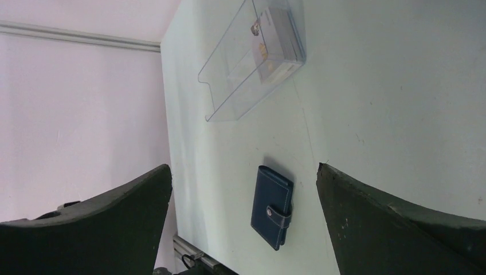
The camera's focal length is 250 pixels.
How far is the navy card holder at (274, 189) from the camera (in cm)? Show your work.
Real size: about 11.0 cm
Edge pixels: (267, 242), (277, 172)
Size in pixels = sqrt((277 - 267)^2 + (242 - 172)^2) = 71 px
Distance = focal length * real size / size in pixels = 250 * 11.0 / 71 = 38.7 cm
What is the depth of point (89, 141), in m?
0.81
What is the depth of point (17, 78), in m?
0.74
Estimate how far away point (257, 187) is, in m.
0.39
